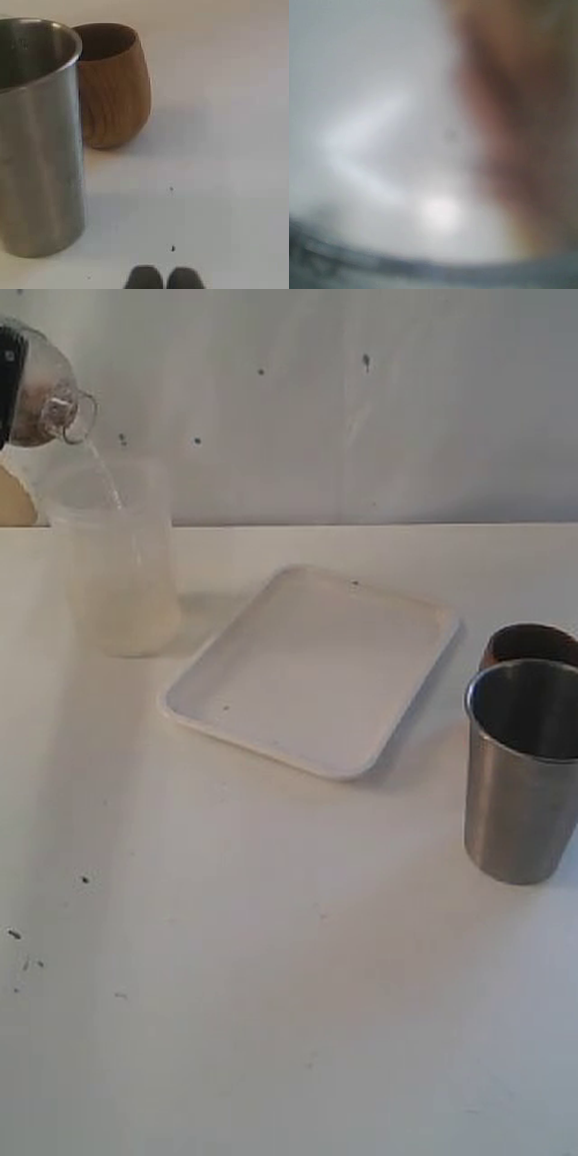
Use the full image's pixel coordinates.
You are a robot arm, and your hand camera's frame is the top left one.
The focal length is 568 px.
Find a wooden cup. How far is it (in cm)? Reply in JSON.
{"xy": [113, 82], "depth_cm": 39.2}
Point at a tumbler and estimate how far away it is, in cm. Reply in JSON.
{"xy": [7, 140], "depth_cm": 27.7}
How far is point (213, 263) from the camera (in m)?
0.332
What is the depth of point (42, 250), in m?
0.341
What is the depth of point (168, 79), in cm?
52.7
